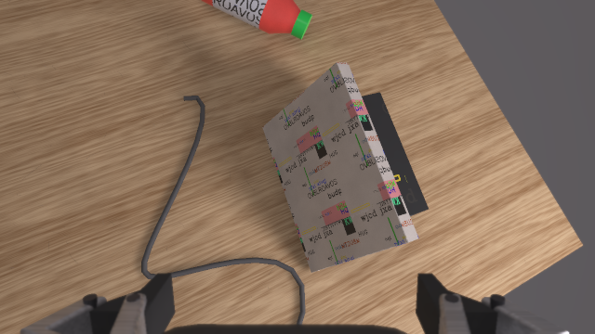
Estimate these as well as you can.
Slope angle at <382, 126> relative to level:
0 degrees
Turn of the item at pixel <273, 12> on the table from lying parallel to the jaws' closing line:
22 degrees
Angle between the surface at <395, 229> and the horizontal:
65 degrees
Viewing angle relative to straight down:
21 degrees
